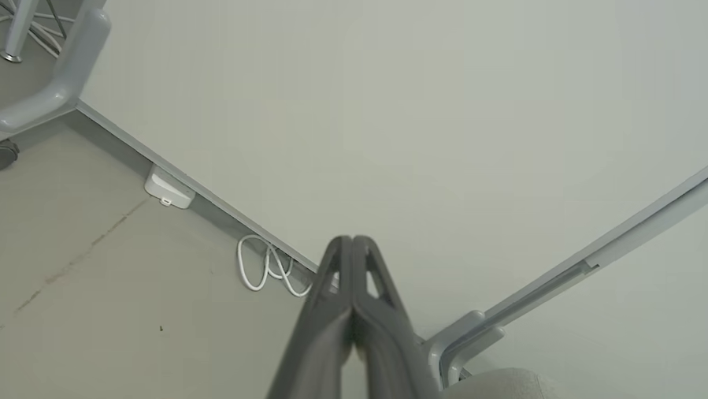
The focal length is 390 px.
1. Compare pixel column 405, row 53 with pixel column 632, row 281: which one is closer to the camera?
I'd say pixel column 405, row 53.
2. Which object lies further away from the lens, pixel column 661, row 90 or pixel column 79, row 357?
Pixel column 661, row 90 sits farther back.
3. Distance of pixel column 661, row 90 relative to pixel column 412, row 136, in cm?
roughly 42.5 cm
